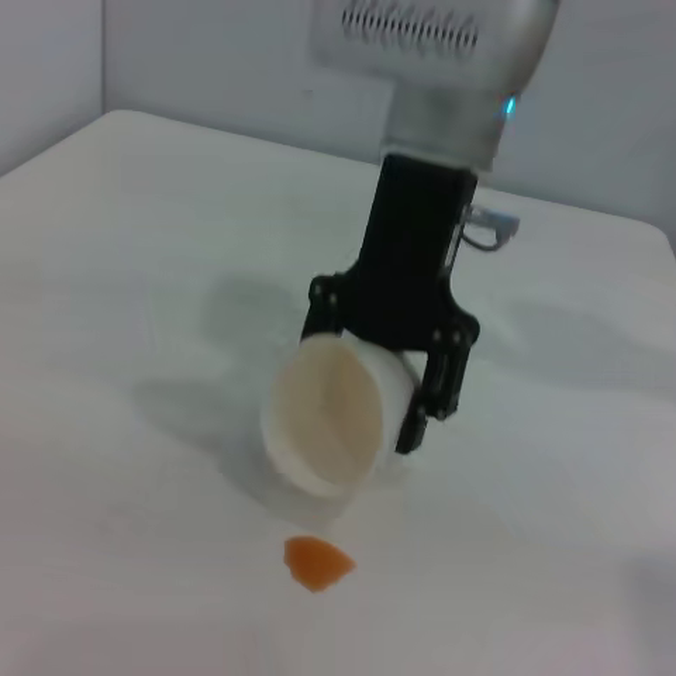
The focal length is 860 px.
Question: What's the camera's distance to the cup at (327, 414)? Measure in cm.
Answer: 43.5

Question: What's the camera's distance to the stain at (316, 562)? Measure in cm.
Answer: 40.7

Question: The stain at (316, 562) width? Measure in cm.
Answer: 3.1

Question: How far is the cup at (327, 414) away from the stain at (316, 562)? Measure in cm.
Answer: 7.4

